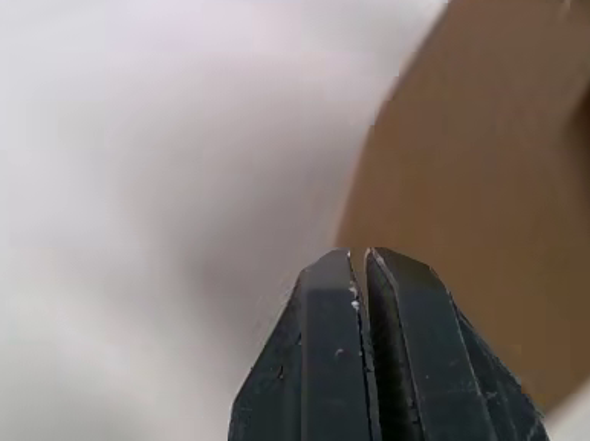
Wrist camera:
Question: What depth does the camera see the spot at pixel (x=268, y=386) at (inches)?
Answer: Roughly 2.6in from the viewpoint.

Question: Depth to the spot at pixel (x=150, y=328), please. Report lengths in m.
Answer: The depth is 0.156m.

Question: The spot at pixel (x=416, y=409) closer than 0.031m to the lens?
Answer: No.

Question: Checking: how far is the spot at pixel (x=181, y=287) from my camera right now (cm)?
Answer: The camera is 16.7cm from the spot at pixel (x=181, y=287).

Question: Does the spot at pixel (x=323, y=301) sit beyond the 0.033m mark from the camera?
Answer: Yes.

